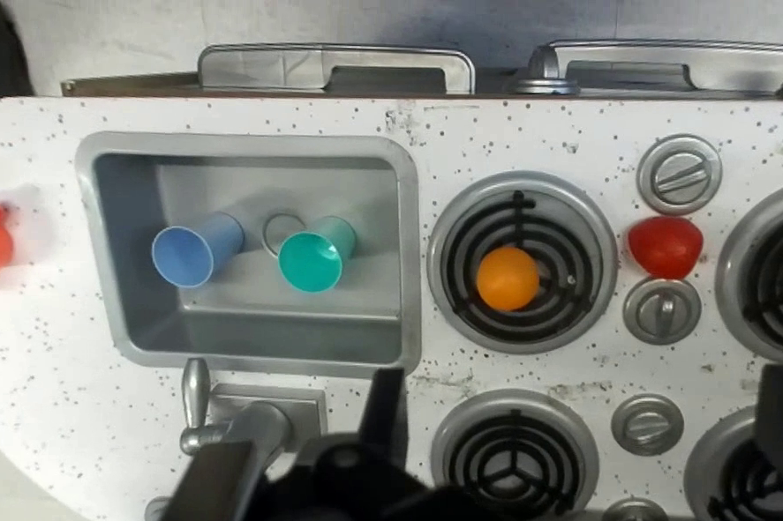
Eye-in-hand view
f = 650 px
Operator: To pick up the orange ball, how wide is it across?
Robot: 1.7 in
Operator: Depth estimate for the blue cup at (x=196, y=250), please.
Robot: 19.9 in
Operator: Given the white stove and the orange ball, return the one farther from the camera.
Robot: the white stove
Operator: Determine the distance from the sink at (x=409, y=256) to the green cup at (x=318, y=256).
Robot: 2.8 in
